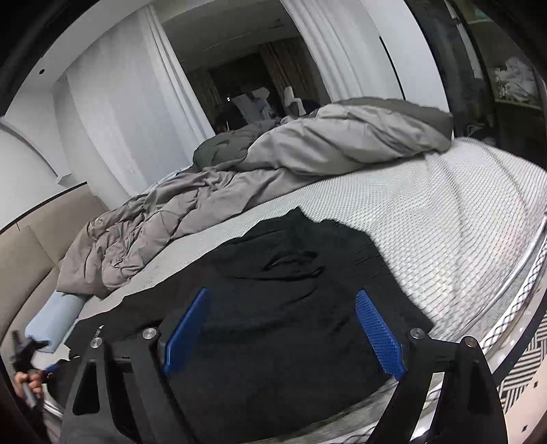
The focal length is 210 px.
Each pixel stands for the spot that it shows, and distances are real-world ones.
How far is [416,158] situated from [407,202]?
0.817 ft

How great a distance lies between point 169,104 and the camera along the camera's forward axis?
1.718 metres

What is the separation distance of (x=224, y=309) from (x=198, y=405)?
138 mm

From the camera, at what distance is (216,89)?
3.604 meters

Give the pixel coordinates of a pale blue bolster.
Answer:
(55, 324)

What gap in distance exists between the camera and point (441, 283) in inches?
7.83

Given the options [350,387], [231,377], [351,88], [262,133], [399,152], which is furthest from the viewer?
[351,88]

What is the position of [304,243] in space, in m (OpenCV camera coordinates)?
(0.037, 0.016, 0.356)

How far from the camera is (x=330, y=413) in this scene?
13.4 cm

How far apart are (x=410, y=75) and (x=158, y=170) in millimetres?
2859

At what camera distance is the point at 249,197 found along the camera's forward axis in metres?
0.718

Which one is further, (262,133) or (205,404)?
(262,133)

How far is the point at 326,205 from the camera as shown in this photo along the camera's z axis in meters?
0.508

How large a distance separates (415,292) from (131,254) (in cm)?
98.9

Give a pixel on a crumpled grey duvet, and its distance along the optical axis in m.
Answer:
[239,178], 0.759 m

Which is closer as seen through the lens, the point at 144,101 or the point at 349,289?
the point at 349,289

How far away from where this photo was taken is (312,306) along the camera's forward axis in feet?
0.738

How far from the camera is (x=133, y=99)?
1.698 m

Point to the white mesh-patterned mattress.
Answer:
(427, 212)

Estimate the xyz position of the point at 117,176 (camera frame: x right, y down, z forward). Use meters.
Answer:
(-2.058, -0.716, 2.040)
